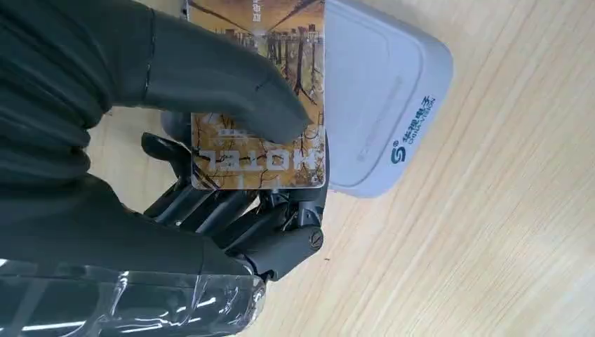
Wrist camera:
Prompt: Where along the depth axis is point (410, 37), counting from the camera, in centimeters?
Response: ~13.4 centimeters.

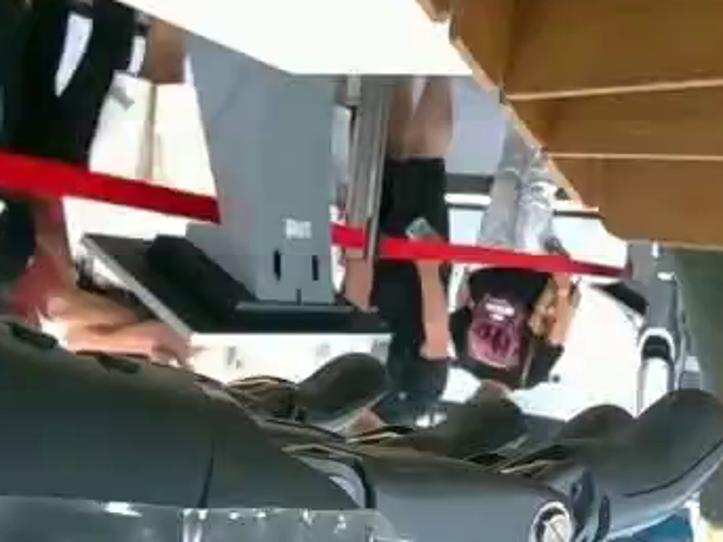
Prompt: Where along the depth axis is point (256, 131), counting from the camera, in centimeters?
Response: ~155.3 centimeters.

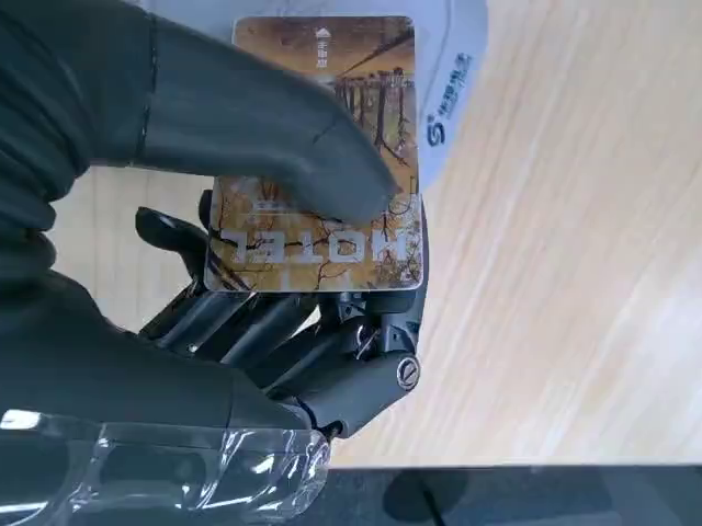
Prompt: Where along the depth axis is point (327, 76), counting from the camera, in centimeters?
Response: ~13.7 centimeters.

